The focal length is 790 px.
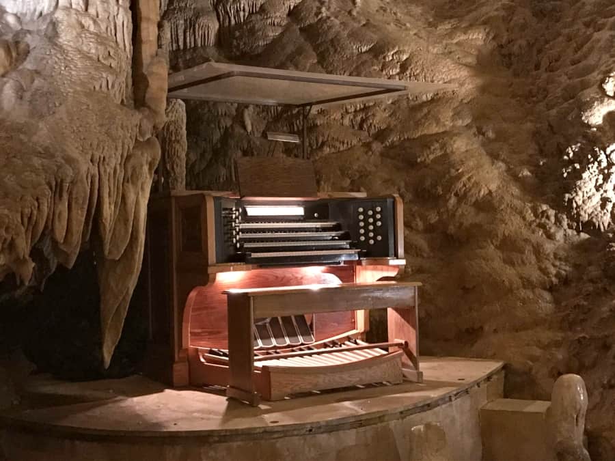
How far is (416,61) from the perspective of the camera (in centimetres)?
870

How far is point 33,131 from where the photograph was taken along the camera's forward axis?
4547mm

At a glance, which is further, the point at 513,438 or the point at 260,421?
the point at 513,438

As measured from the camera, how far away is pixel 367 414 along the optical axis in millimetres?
5340

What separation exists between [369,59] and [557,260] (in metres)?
3.07

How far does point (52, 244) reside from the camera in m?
4.81

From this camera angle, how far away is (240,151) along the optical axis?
8.78 m

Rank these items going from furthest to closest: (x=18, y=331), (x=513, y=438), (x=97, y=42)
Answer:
(x=18, y=331) > (x=513, y=438) > (x=97, y=42)

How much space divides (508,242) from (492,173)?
30.0 inches

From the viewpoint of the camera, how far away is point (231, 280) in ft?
22.2

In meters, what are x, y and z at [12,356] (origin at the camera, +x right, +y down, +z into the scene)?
(-2.82, 1.20, 7.53)

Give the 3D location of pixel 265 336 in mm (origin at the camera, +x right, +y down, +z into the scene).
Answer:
(-374, 943, 7008)

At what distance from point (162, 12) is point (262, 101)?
89.0 inches

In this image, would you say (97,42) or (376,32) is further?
(376,32)

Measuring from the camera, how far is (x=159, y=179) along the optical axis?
7066 mm

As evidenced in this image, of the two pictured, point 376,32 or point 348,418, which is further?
point 376,32

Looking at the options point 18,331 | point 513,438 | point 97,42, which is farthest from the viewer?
point 18,331

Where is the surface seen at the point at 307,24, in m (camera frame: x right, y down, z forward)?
(0.00, -2.40, 9.17)

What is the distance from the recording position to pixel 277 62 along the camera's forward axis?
894 centimetres

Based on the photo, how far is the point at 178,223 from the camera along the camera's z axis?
6.52 meters

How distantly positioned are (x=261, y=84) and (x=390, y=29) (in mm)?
2893

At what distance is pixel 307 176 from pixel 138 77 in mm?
1955

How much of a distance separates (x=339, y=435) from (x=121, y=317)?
5.57ft
